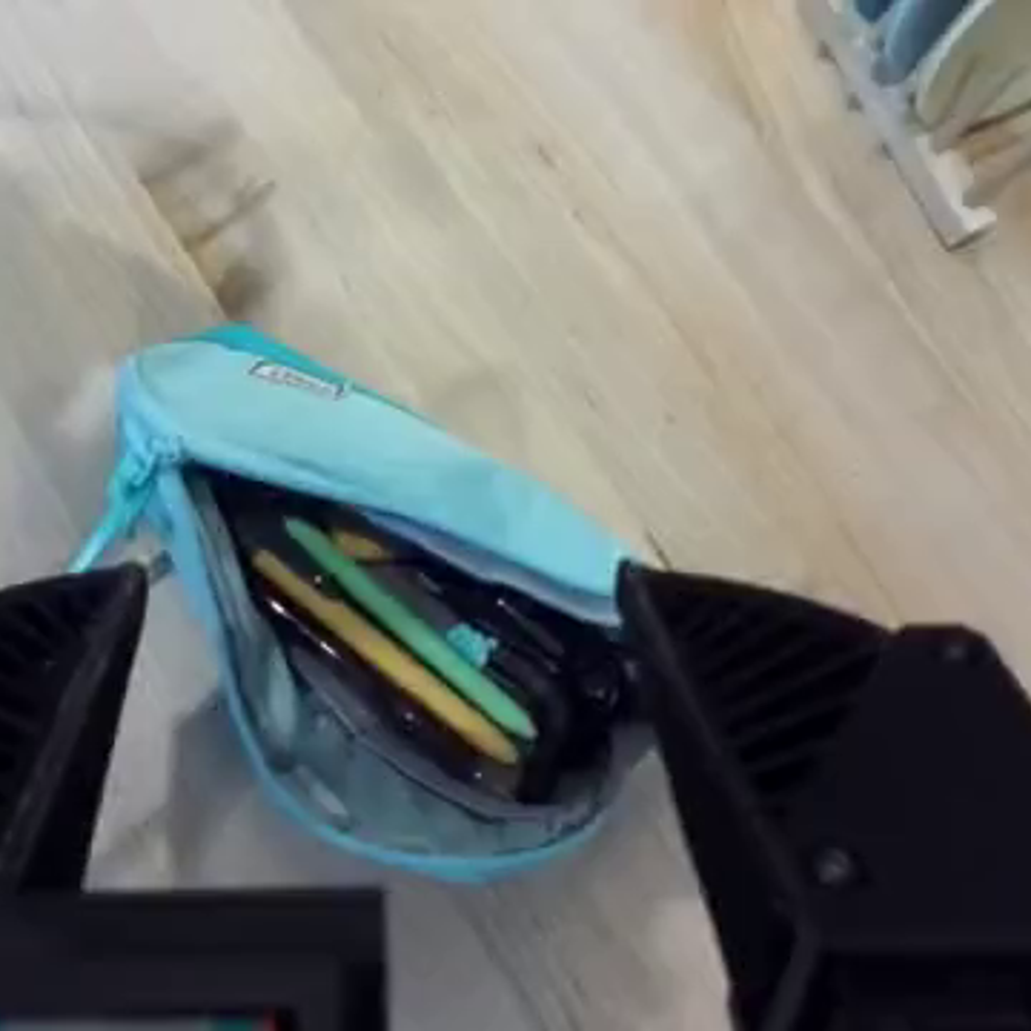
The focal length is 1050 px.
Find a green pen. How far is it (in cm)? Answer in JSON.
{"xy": [408, 628], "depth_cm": 36.7}
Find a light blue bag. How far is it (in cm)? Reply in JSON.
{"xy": [236, 410], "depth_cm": 33.6}
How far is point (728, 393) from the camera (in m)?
0.414
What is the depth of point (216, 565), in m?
0.312
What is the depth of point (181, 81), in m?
0.438
